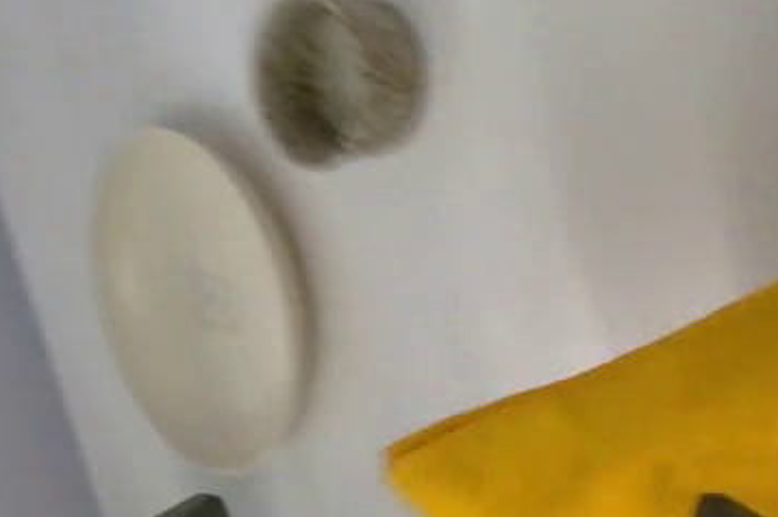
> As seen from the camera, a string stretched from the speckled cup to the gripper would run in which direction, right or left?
right
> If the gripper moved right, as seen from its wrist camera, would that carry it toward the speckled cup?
no
